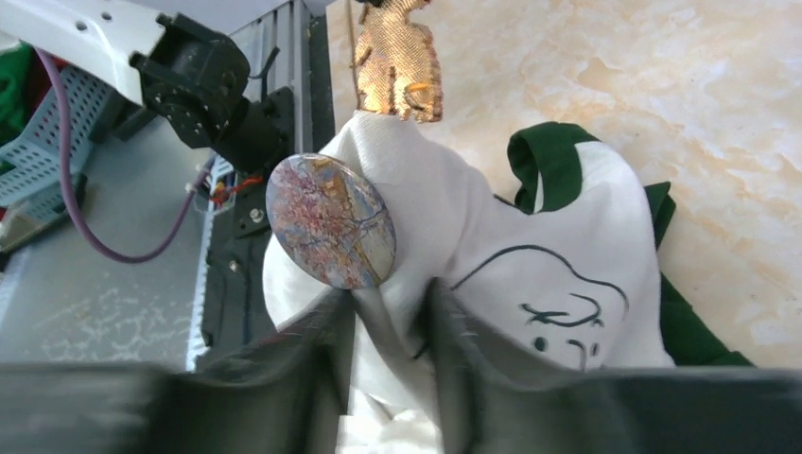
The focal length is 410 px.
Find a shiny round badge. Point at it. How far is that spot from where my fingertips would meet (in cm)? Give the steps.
Where the fingertips would meet: pixel (390, 286), depth ≈ 14.9 cm
Shiny round badge: pixel (326, 208), depth ≈ 11.2 cm
Ahead = object depth − fingertip depth = 11.2 − 14.9 = -3.7 cm
Right of the fingertips ≈ -1.6 cm
Down from the fingertips ≈ -2.6 cm
Straight-line distance = √(ahead² + right² + down²) = √((-3.7)² + (-1.6)² + (-2.6)²) = 4.8 cm
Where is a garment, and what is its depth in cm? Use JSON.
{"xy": [541, 151], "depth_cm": 26.4}
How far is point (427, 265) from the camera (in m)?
0.13
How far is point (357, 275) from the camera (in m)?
0.12
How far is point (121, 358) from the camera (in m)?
0.40
